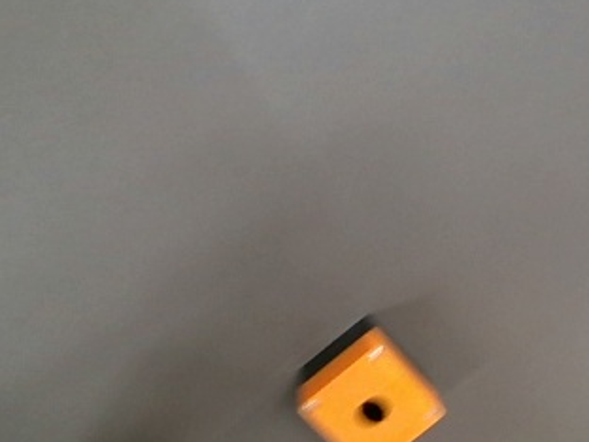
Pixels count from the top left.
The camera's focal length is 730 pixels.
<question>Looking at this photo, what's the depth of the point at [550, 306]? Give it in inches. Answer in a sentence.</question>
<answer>The range from the camera to the point at [550, 306] is 22.3 in.</answer>
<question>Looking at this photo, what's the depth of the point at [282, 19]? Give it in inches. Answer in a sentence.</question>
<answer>The range from the camera to the point at [282, 19] is 20.3 in.</answer>
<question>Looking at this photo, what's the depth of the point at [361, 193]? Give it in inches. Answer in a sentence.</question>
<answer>The range from the camera to the point at [361, 193] is 21.4 in.</answer>
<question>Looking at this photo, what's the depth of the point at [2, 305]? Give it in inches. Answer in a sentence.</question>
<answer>The range from the camera to the point at [2, 305] is 22.2 in.</answer>
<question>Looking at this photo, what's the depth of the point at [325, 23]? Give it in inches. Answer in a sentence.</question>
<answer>The range from the camera to the point at [325, 23] is 20.3 in.</answer>
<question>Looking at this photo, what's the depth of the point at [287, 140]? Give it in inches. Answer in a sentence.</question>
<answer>The range from the camera to the point at [287, 140] is 21.1 in.</answer>
